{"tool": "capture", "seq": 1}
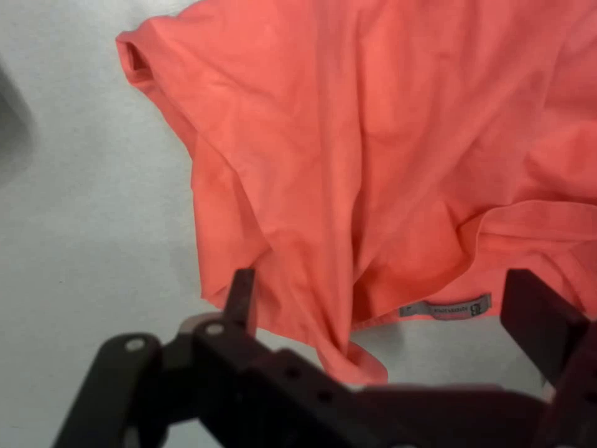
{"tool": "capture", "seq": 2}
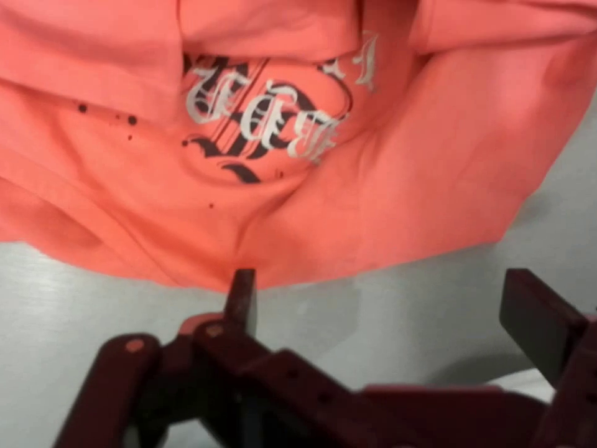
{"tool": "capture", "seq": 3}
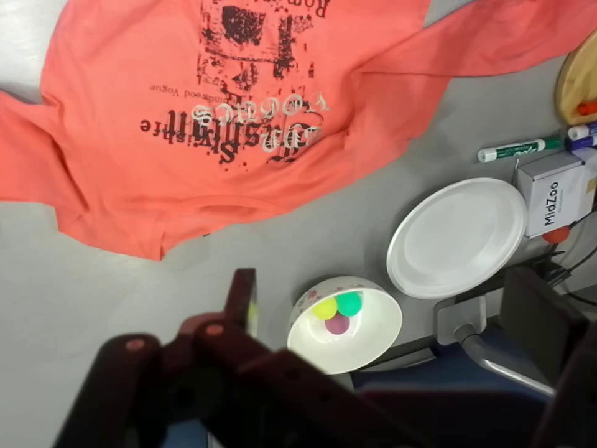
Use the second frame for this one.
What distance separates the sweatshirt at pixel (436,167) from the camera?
about 21.7 cm
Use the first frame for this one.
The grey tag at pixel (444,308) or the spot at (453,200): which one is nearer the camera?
the spot at (453,200)
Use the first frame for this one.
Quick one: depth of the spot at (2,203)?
about 34.2 cm
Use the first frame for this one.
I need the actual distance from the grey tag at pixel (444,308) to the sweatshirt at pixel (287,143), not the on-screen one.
about 16.5 cm
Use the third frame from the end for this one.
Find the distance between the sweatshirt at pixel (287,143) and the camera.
about 27.4 cm
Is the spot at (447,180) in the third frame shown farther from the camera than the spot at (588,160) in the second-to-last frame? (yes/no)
yes
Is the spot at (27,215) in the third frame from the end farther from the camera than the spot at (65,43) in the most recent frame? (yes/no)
no
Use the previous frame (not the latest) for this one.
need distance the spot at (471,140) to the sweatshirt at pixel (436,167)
about 2.0 cm
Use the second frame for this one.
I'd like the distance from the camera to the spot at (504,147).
about 21.8 cm
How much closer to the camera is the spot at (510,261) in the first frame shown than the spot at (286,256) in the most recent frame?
35.7 cm
